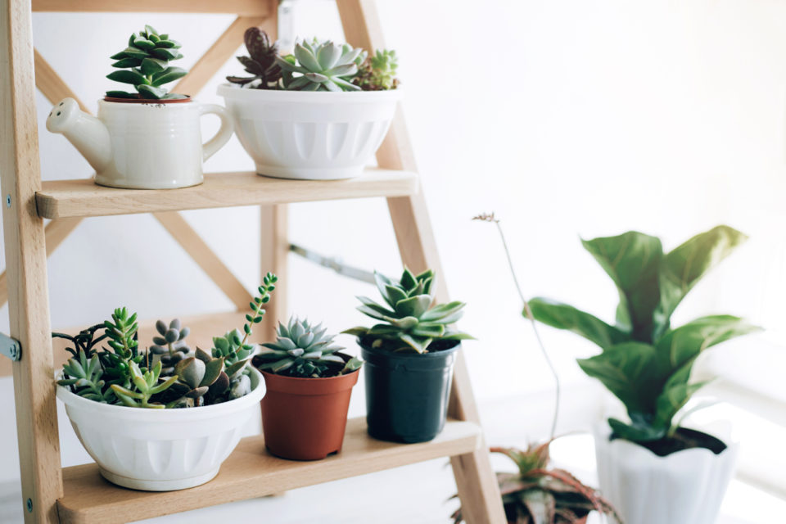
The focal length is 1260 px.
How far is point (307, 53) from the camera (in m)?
1.240
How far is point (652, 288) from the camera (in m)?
1.681
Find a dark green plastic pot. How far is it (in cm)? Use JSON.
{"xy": [407, 393], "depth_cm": 131.1}
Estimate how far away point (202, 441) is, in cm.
118.0
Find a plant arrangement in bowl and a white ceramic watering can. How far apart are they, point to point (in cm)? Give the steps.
Plant arrangement in bowl: pixel (159, 399), depth ≈ 119.8 cm
White ceramic watering can: pixel (142, 141), depth ≈ 116.7 cm
Offset in the image plane ≈ 24.4 cm
Depth offset = 119.8 − 116.7 = 3.1 cm
Straight-line distance = √(offset in the image plane² + depth offset²) = √(24.4² + 3.1²) = 24.6 cm
